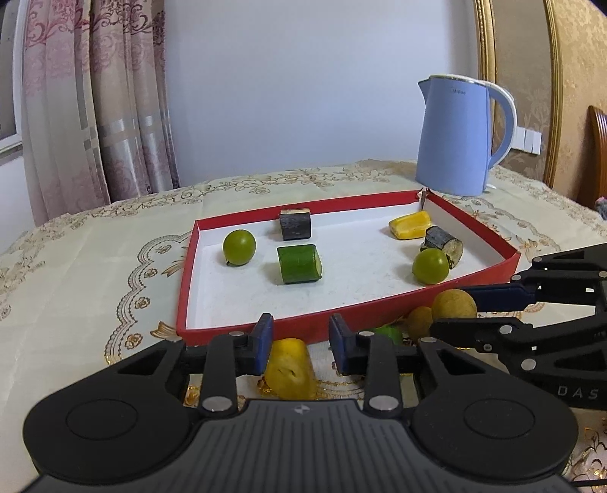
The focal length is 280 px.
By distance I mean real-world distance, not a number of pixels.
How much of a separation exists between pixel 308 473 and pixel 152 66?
1.179 metres

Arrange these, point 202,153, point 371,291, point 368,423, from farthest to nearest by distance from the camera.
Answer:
point 202,153 > point 371,291 > point 368,423

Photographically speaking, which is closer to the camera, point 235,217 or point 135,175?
point 235,217

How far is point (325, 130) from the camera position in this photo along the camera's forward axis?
1.048m

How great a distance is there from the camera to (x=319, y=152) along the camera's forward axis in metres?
1.096

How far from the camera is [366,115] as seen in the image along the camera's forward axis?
0.990 m

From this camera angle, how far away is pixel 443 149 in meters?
0.456

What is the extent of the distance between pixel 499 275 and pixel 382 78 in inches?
37.95

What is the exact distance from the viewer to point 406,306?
196 millimetres

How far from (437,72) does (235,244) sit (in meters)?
1.041

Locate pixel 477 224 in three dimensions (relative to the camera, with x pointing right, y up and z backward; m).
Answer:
(0.206, 0.033, -0.287)

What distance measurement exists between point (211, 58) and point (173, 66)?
0.604 ft

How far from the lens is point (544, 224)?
1.199 feet

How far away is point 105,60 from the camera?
52.8 cm

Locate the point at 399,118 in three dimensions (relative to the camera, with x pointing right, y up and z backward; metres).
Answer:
(0.383, 0.524, -0.977)

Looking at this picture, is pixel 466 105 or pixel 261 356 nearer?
pixel 261 356

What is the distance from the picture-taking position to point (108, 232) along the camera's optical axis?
1.233ft

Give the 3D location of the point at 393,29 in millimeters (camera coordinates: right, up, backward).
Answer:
(342, 826, -768)

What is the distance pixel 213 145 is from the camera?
3.709ft

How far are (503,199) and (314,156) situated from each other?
0.791 metres

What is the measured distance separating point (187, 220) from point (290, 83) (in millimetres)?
844

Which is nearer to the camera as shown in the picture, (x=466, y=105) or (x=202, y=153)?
(x=466, y=105)

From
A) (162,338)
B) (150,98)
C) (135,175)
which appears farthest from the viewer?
(150,98)
